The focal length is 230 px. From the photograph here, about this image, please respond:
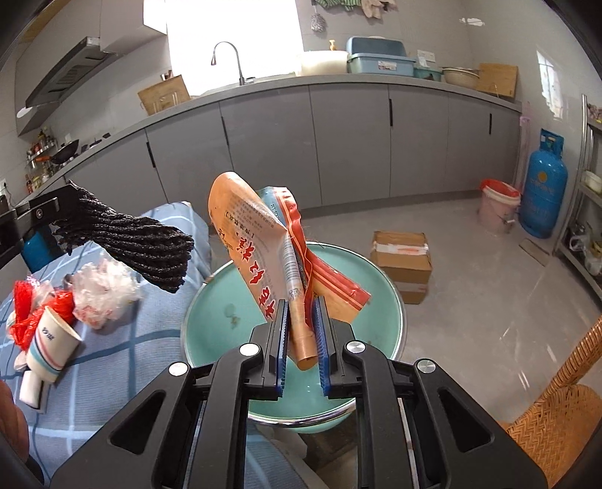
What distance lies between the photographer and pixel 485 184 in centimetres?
94.8

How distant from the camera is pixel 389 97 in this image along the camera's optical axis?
36.32 inches

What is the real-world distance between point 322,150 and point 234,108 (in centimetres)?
47.7

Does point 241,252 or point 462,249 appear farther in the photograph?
point 462,249

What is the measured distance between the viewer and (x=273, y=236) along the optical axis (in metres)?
0.152

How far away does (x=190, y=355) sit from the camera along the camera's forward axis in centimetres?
17.6

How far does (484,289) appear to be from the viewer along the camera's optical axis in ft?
2.409

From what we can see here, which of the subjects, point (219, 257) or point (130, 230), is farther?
point (219, 257)

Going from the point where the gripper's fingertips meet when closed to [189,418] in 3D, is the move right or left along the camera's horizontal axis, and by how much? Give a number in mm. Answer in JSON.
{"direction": "left", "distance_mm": 34}

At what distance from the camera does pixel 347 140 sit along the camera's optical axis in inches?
41.57

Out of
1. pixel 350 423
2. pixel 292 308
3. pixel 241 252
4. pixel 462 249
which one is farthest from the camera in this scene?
pixel 462 249

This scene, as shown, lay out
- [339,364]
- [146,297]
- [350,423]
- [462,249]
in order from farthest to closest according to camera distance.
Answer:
1. [462,249]
2. [350,423]
3. [146,297]
4. [339,364]

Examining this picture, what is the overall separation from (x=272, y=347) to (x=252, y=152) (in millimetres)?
1116

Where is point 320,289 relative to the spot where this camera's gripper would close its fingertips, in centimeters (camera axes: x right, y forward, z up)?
(1.3, 1.0, 1.1)

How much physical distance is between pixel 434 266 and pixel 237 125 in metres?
1.110

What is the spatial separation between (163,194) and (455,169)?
1.761 m

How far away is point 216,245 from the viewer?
1.245 meters

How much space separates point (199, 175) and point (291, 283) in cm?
115.7

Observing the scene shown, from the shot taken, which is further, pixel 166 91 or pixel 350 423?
pixel 166 91

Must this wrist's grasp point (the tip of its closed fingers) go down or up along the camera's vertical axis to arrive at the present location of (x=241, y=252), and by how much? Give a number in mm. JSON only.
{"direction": "up", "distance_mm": 32}

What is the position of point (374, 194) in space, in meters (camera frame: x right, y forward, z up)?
(0.434, 1.248, 0.297)

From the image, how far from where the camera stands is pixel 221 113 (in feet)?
3.035

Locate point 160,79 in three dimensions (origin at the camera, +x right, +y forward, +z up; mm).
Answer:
(-1001, 1132, 1214)

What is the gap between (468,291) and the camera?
0.756 metres

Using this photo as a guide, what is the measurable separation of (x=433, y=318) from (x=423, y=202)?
871 millimetres

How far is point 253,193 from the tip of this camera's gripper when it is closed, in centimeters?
9.0

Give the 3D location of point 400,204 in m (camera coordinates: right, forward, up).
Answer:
(0.617, 1.298, 0.254)
